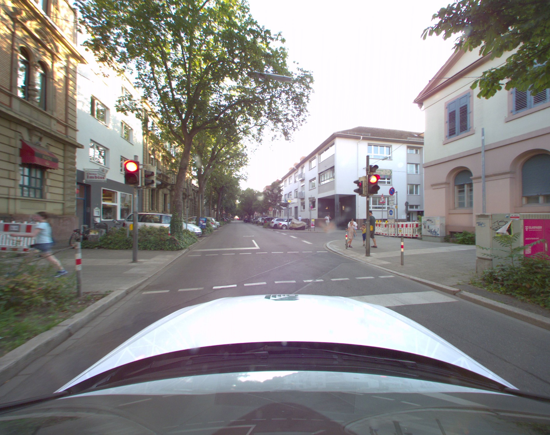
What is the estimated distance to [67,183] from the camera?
1068 cm

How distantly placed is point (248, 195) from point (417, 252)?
186 ft

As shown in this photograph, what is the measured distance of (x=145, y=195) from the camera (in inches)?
786

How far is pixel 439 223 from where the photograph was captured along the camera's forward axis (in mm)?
11187

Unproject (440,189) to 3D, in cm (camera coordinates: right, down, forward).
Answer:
(914, -149, 1165)

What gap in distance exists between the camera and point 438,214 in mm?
11746

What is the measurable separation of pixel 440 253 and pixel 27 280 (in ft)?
36.1

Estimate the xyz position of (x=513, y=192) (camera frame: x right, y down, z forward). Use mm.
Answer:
(9995, -977, 8773)

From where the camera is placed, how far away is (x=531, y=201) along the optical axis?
8546 millimetres

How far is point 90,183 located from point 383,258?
54.7ft

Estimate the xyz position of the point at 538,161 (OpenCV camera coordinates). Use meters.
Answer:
(10.32, -2.13, 8.18)

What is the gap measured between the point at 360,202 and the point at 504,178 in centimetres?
1512

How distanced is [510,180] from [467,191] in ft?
6.71

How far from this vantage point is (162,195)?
25169 millimetres

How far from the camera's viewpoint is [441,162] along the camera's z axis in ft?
37.9

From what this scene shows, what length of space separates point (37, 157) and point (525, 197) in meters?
20.7

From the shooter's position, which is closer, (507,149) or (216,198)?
(507,149)

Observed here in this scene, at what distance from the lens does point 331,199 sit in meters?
29.0

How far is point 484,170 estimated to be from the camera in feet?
31.3

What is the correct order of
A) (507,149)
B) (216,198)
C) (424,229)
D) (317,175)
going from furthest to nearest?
(216,198), (317,175), (424,229), (507,149)

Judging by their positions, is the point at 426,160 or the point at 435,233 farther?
the point at 426,160

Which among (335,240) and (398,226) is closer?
(335,240)

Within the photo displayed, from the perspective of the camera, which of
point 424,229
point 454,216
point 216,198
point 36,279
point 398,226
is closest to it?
point 36,279
